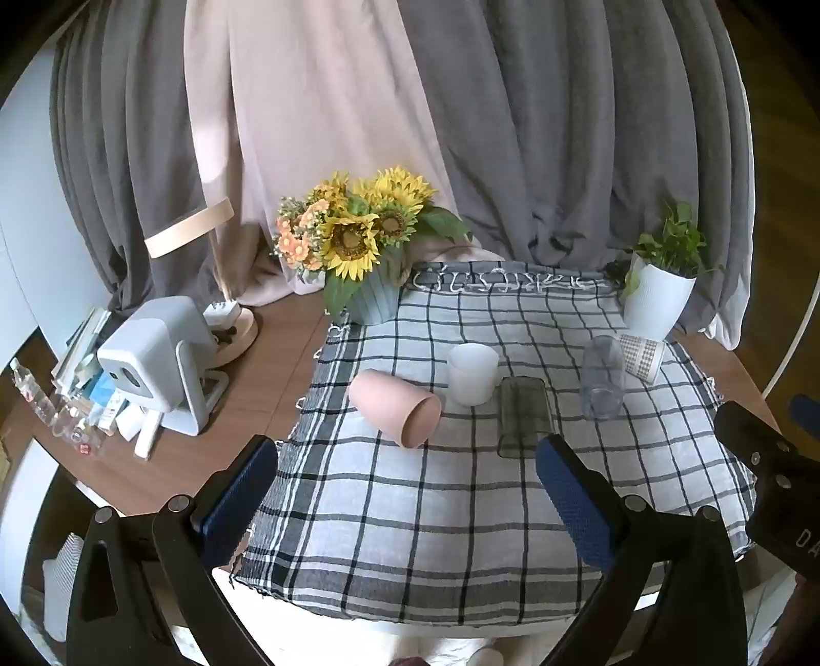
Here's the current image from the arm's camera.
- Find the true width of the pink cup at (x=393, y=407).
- 6.9 centimeters
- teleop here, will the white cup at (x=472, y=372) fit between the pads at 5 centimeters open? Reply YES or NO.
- NO
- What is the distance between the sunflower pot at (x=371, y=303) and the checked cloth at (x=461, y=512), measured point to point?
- 37.9 centimeters
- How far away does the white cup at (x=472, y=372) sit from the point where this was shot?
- 38.1 centimeters
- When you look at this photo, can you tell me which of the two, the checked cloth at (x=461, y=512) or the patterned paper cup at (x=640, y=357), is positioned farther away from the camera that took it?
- the patterned paper cup
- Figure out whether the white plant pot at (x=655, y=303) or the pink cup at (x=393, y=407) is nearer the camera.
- the pink cup
